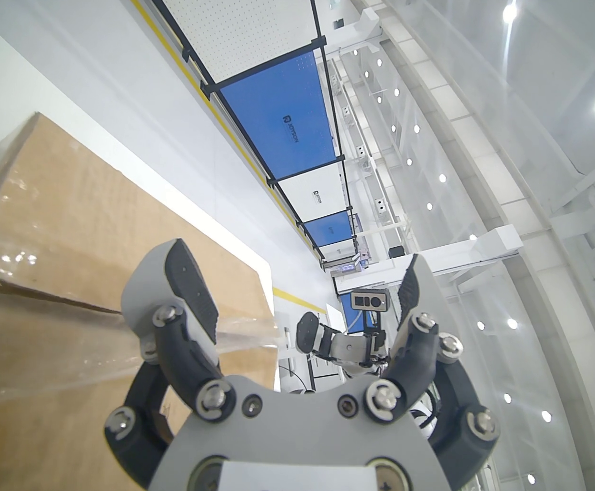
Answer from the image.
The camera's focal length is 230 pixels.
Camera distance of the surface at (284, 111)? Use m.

approximately 2.40 m

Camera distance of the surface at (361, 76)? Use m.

approximately 6.91 m

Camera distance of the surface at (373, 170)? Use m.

approximately 6.72 m

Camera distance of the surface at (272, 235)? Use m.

approximately 3.00 m

